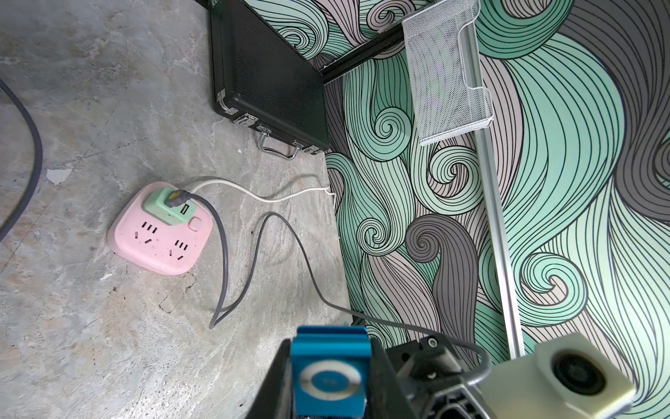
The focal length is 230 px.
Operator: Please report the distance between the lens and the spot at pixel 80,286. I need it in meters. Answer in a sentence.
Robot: The camera sees the spot at pixel 80,286 at a depth of 0.252 m.
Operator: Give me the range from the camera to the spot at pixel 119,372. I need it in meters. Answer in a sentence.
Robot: Measured from the camera, the spot at pixel 119,372 is 0.267 m away.
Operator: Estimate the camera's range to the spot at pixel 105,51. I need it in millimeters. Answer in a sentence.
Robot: The estimated depth of the spot at pixel 105,51 from the camera is 301 mm.
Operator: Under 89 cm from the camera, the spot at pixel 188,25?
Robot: Yes.
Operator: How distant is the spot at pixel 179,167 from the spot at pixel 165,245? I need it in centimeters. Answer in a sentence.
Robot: Taking depth into account, the spot at pixel 165,245 and the spot at pixel 179,167 are 12.1 cm apart.
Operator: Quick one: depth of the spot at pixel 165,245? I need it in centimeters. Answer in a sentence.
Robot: In camera coordinates, the spot at pixel 165,245 has a depth of 29.9 cm.
